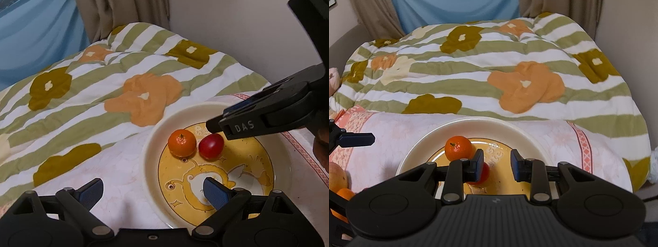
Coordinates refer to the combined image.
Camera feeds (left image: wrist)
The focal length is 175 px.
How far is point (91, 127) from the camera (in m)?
0.544
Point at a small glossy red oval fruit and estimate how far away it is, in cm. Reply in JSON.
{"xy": [210, 146], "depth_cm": 21.9}
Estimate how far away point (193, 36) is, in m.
1.071
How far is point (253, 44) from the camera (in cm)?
71.6
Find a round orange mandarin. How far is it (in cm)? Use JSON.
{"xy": [182, 145], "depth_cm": 22.1}
